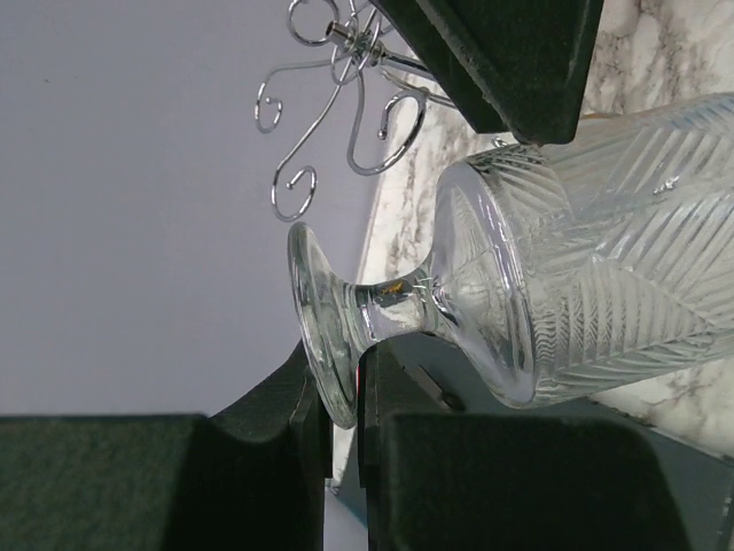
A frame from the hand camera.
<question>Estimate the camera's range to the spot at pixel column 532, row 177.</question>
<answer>96 mm.</answer>
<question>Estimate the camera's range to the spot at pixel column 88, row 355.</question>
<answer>598 mm.</answer>
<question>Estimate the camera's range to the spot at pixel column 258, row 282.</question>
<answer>724 mm.</answer>
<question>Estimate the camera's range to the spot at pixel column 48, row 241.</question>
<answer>554 mm.</answer>
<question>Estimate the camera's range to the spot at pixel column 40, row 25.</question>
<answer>518 mm.</answer>
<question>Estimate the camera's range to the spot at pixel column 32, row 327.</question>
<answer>558 mm.</answer>
